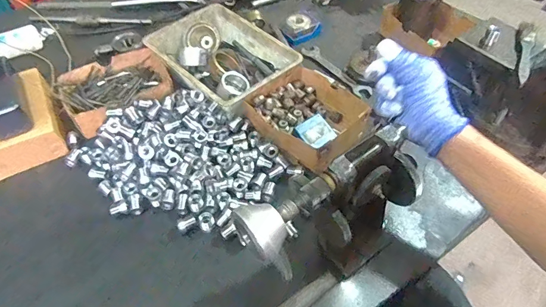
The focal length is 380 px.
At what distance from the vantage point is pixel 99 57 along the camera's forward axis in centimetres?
73.6

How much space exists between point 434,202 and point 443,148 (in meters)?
0.13

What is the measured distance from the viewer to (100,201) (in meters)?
0.54

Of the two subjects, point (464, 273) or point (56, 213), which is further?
point (464, 273)

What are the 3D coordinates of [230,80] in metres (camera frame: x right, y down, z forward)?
(-0.071, -0.122, 0.635)

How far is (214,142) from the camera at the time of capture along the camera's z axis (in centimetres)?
58.4

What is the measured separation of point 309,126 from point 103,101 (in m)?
0.35

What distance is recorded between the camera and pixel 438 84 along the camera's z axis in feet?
1.39

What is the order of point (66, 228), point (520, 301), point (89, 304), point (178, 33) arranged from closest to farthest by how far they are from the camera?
point (89, 304), point (66, 228), point (178, 33), point (520, 301)

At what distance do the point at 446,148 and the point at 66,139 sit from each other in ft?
1.80

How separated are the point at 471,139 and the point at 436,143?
0.120 ft

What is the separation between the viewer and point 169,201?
52.8cm

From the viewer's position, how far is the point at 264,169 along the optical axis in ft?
1.83

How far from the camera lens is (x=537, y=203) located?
1.265 ft

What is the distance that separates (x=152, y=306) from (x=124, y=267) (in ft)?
0.22

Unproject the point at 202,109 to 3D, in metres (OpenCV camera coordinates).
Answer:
(-0.113, -0.071, 0.613)

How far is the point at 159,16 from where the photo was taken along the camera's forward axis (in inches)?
33.65

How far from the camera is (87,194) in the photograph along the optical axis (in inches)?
21.81

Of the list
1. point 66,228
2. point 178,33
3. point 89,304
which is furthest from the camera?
point 178,33

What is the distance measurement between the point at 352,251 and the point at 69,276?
0.35 meters

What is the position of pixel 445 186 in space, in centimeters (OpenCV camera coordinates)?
(25.0, 4.8, 55.3)

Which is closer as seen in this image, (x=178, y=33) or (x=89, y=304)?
(x=89, y=304)

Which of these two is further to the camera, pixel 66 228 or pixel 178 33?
pixel 178 33
